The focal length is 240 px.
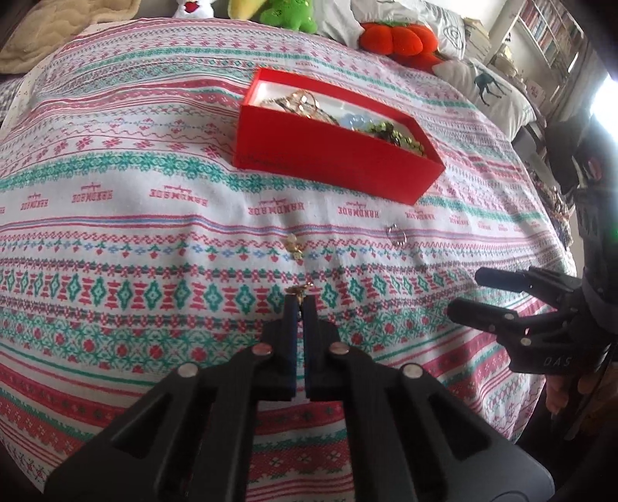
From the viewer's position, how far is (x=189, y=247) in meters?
0.124

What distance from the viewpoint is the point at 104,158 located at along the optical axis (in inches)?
4.66

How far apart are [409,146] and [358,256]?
0.126 meters

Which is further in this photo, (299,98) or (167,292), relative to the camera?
(299,98)

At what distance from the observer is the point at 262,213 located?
16.4 centimetres

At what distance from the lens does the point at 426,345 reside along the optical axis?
136 mm

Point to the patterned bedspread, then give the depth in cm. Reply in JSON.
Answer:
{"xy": [116, 216], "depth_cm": 11.7}

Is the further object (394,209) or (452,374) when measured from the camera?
(394,209)

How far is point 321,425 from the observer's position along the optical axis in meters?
0.092

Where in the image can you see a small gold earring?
[298, 289]

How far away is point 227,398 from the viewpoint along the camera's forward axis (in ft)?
0.169

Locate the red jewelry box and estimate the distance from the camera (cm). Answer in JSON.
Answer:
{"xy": [332, 162], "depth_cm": 17.6}

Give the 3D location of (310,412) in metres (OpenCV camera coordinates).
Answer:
(0.005, 0.083, 0.095)

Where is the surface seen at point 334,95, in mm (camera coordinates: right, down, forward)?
(36, -149, 205)

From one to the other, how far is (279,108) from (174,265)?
0.148 meters

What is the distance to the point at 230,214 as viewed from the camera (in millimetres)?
151

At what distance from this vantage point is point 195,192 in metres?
0.144

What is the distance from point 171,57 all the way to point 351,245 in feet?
1.089
